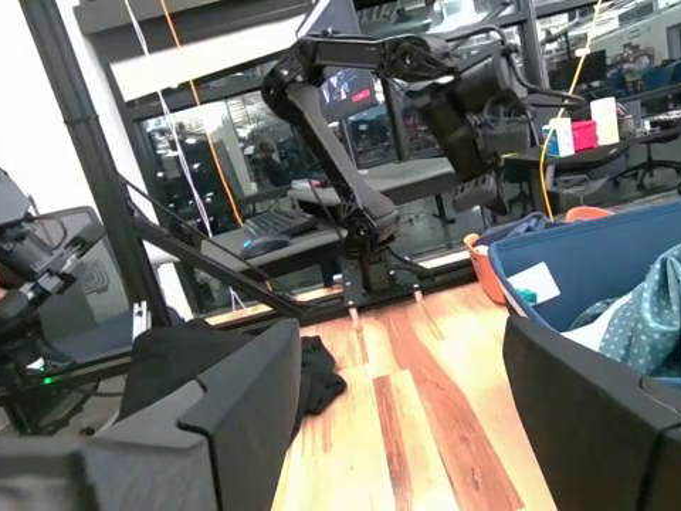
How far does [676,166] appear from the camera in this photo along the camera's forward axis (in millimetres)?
3350

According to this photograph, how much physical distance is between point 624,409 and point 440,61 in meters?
0.567

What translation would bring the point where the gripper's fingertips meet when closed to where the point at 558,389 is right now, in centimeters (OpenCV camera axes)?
(2.2, 0.5, -2.9)

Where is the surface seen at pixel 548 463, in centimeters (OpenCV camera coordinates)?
(3.9, 3.9, 8.4)

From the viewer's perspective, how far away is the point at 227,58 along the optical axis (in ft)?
10.464

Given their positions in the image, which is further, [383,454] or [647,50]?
[647,50]

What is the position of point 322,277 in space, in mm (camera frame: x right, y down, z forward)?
(-40, 51, 1080)

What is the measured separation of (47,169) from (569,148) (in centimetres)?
320.7

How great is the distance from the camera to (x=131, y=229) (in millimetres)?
705

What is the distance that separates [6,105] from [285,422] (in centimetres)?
366.2

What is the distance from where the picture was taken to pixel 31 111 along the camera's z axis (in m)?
3.011

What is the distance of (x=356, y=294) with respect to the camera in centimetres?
78.1

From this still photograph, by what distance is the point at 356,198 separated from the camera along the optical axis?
2.386ft

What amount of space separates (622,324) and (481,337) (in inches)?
9.56

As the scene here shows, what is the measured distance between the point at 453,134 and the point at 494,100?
0.069 meters

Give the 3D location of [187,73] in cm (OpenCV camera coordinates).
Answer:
(-104.2, -125.1, 319.5)

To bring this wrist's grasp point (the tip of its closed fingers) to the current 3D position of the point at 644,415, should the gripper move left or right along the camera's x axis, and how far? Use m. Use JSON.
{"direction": "right", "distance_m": 0.025}

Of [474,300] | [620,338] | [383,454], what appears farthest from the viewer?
[474,300]

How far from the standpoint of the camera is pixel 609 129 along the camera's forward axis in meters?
2.337

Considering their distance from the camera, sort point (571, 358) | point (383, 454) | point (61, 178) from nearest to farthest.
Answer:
1. point (571, 358)
2. point (383, 454)
3. point (61, 178)

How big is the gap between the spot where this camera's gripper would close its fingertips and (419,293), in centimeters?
64.8

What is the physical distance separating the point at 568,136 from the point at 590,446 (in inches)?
104.25

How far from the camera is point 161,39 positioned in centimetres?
313.3

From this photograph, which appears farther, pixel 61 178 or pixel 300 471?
pixel 61 178

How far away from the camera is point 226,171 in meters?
3.486

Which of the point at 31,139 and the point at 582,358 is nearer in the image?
the point at 582,358

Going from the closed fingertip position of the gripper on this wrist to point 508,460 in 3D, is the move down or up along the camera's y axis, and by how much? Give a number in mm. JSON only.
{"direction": "down", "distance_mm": 143}
